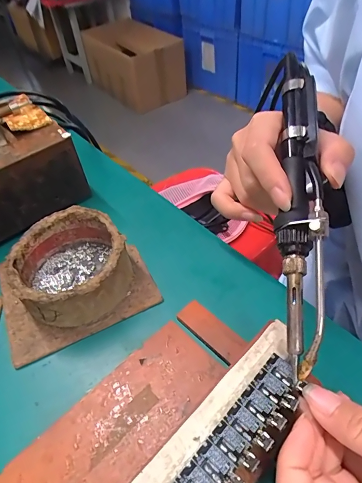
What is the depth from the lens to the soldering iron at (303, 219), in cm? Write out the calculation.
Edges: (295, 55), (295, 386)
Actual size across the line of sight: about 19.0 cm
Apparent size = 386 - 55 = 331 px
Focal length: about 350 px
Depth = focal length * actual size / apparent size = 350 * 19.0 / 331 = 20.1 cm
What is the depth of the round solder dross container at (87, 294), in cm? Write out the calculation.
Edges: (7, 269), (133, 269)
Actual size across the line of sight: about 9.3 cm
Apparent size = 133 - 7 = 126 px
Depth = focal length * actual size / apparent size = 350 * 9.3 / 126 = 25.8 cm
